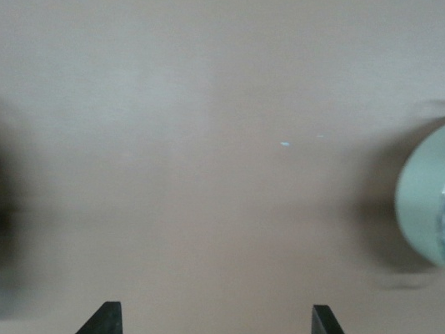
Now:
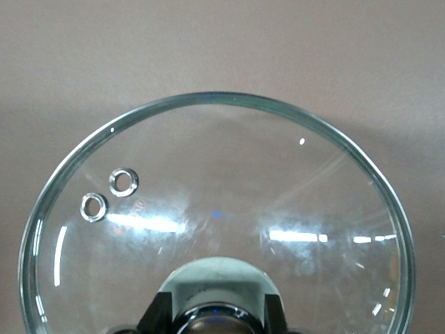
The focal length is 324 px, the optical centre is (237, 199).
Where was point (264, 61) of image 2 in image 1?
[201, 42]
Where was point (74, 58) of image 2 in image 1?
[89, 50]
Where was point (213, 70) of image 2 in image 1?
[173, 50]
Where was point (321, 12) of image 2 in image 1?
[230, 12]
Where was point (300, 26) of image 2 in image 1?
[219, 20]
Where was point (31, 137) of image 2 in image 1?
[65, 101]
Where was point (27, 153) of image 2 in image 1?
[63, 112]
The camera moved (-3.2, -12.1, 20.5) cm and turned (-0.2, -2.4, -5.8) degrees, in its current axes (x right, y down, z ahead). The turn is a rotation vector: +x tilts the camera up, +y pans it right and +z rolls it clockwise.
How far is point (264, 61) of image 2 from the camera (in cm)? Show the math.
Same point in image 1: (201, 42)
Lens distortion: small
Without the rotation = (201, 42) rotated by (0.2, 2.4, 5.8) degrees = (231, 39)
Disparity in x = 231 - 264 = -33 px
Pixels from centre = 231 - 237 = -6 px
Depth = (focal length · move right - pixels from centre · move ahead) / disparity = (324 · (-3.2) - (-6) · 20.5) / (-33) = (-1036.8 - (-123)) / (-33) = -913.8 / (-33) = 27.7 cm
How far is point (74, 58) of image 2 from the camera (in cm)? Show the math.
Same point in image 1: (89, 50)
Lens distortion: small
Without the rotation = (89, 50) rotated by (0.2, 2.4, 5.8) degrees = (120, 38)
Disparity in x = 120 - 74 = 46 px
Pixels from centre = 120 - 237 = -117 px
Depth = (focal length · move right - pixels from centre · move ahead) / disparity = (324 · (-3.2) - (-117) · 20.5) / 46 = (-1036.8 - (-2398.5)) / 46 = 1361.7 / 46 = 29.6 cm
